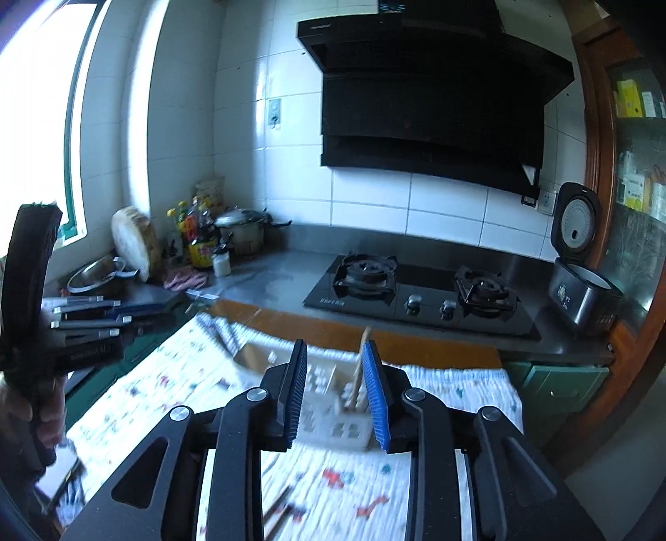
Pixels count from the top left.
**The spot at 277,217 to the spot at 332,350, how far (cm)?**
81.9

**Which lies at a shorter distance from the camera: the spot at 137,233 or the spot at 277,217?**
spot at 137,233

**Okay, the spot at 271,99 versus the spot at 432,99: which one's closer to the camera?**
spot at 432,99

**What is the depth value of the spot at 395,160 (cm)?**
87.0

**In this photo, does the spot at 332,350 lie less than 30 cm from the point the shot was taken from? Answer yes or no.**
no

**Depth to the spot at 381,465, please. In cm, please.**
30.0

